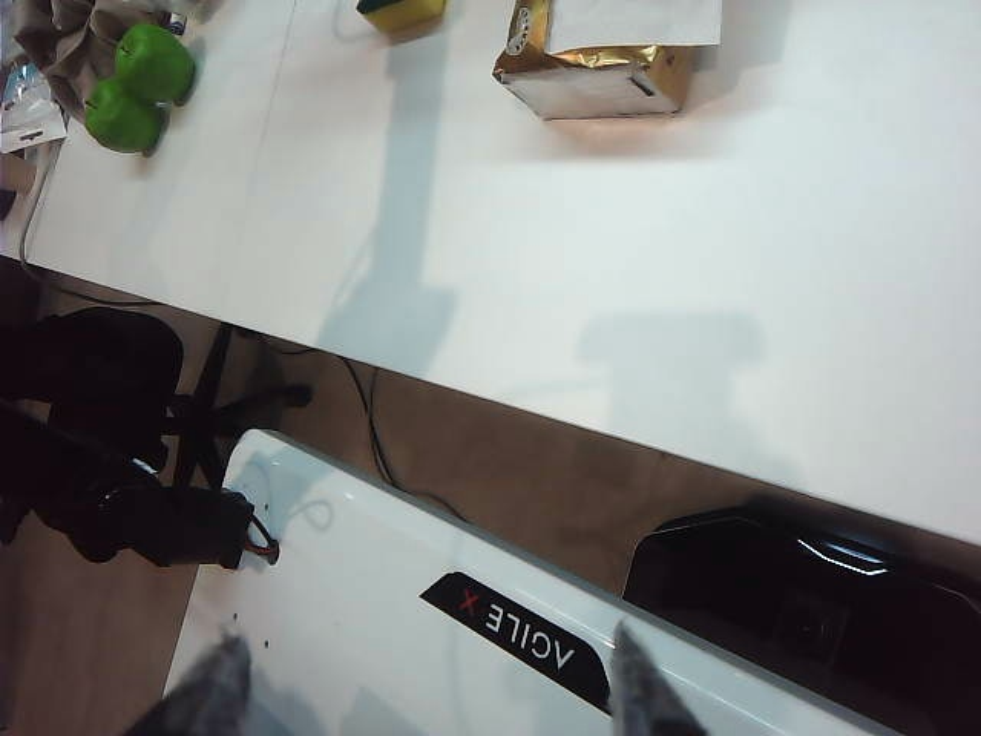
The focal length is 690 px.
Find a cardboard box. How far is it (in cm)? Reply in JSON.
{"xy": [629, 62], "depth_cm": 34.1}
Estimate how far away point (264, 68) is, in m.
0.700
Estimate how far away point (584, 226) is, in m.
0.408
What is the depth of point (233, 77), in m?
0.742
